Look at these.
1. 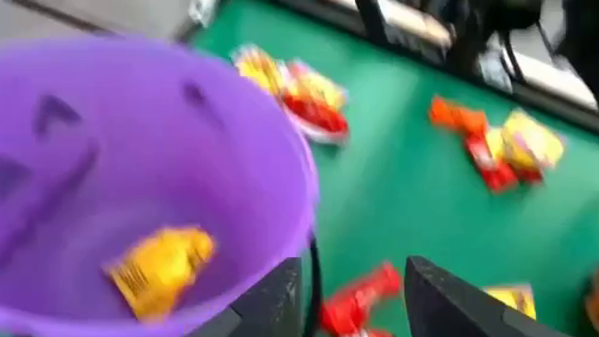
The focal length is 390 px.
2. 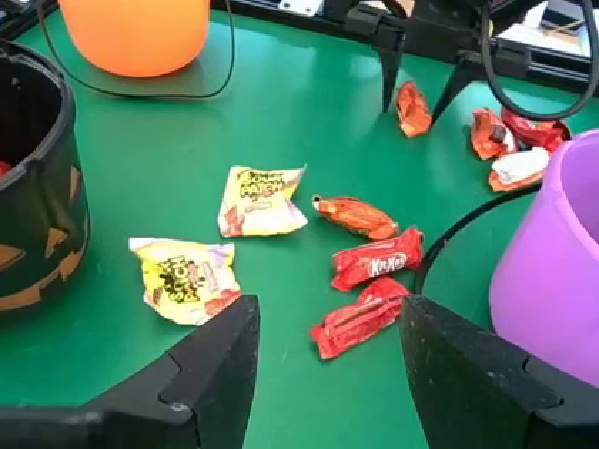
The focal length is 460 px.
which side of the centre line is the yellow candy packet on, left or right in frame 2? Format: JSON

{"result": "left"}

